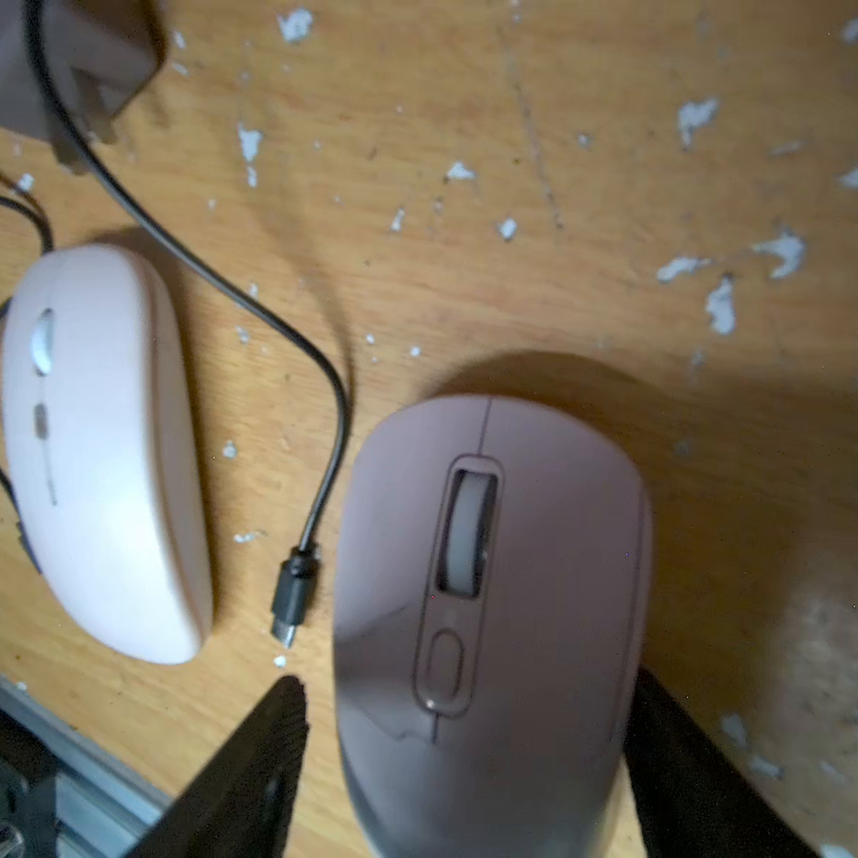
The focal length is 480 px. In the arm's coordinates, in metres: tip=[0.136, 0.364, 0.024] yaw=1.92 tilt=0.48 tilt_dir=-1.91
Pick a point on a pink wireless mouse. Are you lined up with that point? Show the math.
Pink wireless mouse: at (490, 563)
Where the gripper would land: (453, 698)
Gap right in the picture ≈ 0.011 m
Gap up in the picture ≈ 0.032 m
Picture right, in the arm's axes = (cos(yaw), sin(yaw)) = (cos(1.92), sin(1.92)) = (-0.342, 0.940)
Picture up, in the arm's axes = (-sin(yaw), cos(yaw)) = (-0.940, -0.342)
Move = gap right · picture right + gap up · picture up = 0.011 · (-0.342, 0.940) + 0.032 · (-0.940, -0.342) = (-0.034, -0.001) m
Target = tip + move = (0.136, 0.364) + (-0.034, -0.001) = (0.102, 0.363) m
Distance to move = √((-0.034)² + (-0.001)²) = 0.034 m
Lined up (within 0.02 m)? 0.034 ≥ 0.02, so no
